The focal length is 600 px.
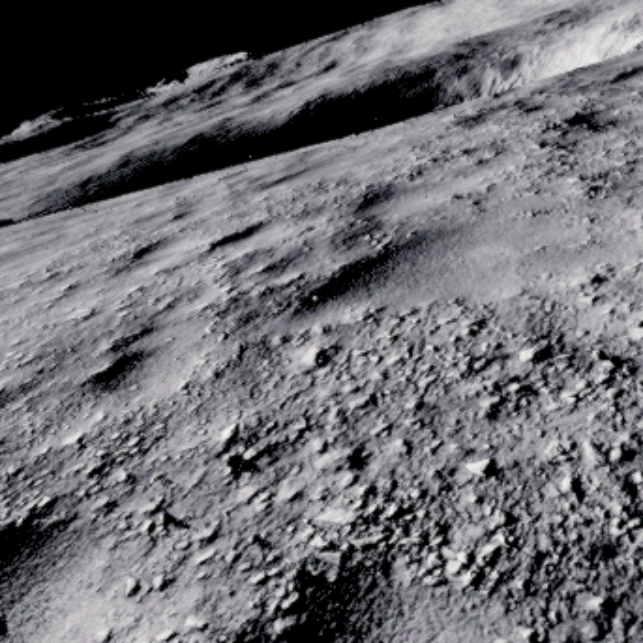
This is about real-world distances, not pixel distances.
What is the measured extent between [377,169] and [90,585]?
5.18 meters

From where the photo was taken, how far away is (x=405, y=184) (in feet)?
16.8

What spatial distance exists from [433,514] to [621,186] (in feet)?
9.10

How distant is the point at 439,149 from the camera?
6.24 meters

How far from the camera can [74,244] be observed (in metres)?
6.91

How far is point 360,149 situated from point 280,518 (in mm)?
6686

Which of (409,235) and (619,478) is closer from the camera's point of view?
(619,478)

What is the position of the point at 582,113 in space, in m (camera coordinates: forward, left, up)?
(5.95, -2.41, 1.96)

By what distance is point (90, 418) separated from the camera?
99.3 inches

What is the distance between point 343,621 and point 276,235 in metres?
3.65

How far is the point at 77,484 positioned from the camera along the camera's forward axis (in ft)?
6.78

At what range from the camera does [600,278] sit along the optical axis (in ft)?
8.49

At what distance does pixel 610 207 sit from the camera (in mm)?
3338

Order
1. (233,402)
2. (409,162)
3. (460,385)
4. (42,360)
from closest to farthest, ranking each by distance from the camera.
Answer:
(460,385) < (233,402) < (42,360) < (409,162)

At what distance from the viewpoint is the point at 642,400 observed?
1808 mm

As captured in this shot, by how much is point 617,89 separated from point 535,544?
6.56 metres

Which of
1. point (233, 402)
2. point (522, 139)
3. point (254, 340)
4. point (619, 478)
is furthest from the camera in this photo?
point (522, 139)

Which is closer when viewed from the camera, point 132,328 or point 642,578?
point 642,578

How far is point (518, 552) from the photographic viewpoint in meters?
1.41

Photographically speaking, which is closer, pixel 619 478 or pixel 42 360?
pixel 619 478

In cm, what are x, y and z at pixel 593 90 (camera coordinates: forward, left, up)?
(699, -295, 254)

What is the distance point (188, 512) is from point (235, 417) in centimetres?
51

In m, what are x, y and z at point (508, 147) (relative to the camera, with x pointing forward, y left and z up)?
(5.42, -1.60, 1.51)
